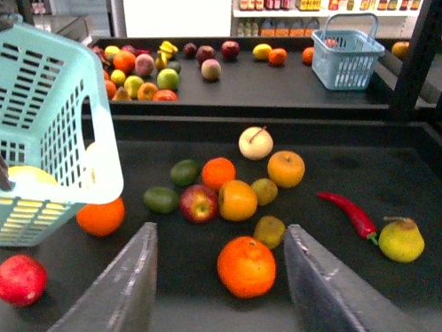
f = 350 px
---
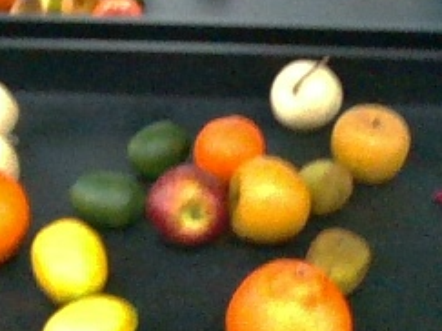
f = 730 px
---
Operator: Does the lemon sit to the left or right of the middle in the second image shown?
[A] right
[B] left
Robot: B
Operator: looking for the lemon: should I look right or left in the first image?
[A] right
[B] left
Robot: A
